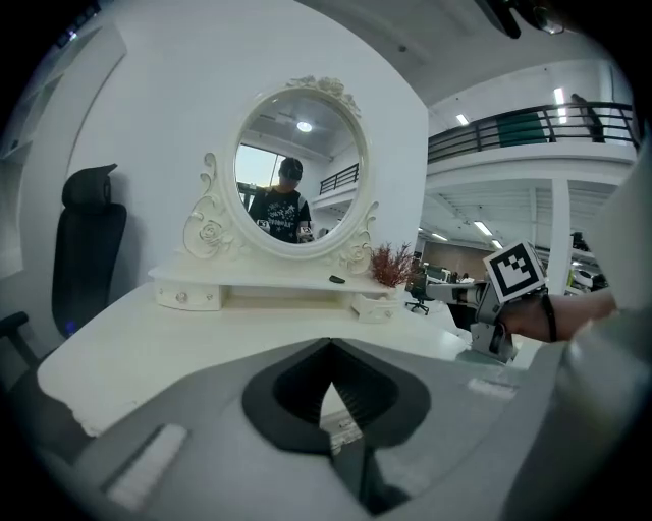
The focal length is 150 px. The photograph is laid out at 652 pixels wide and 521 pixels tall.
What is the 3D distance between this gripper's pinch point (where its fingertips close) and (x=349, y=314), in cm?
38.5

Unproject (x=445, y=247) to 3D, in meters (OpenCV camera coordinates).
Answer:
(3.807, -0.405, 4.209)

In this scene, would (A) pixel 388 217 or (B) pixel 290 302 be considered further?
(A) pixel 388 217

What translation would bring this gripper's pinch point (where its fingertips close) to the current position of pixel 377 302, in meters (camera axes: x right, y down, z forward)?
(0.139, 0.071, 0.317)

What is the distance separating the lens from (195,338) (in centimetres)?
21.6

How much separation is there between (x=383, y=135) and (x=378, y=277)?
62.9 centimetres

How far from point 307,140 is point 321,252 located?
15.99 inches

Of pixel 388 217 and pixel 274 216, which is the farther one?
pixel 388 217

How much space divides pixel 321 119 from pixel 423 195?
653 millimetres

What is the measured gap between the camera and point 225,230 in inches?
15.14

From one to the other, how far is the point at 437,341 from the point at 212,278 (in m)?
0.637

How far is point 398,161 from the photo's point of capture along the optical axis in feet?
2.014

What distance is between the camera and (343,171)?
0.541m

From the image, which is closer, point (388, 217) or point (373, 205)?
point (373, 205)

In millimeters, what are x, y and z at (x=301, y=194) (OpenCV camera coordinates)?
(-89, -225, 499)

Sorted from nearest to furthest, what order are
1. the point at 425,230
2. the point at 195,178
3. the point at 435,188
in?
the point at 195,178 → the point at 435,188 → the point at 425,230

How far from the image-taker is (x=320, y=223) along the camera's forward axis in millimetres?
543

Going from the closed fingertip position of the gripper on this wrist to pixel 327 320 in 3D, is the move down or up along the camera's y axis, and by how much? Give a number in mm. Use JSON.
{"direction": "down", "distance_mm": 115}

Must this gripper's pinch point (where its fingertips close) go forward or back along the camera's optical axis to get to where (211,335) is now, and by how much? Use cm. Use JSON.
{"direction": "forward", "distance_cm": 13.1}

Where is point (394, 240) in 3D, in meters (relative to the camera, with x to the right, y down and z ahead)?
(0.321, -0.094, 0.690)

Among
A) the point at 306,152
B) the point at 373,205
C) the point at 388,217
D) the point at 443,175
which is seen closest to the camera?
the point at 306,152

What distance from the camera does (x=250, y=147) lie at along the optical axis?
38.6 centimetres

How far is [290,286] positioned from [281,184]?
33.0 centimetres

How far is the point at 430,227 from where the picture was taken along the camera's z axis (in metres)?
4.005

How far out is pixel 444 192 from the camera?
2.338 metres

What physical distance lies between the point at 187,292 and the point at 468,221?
5.114 metres

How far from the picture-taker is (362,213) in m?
0.551
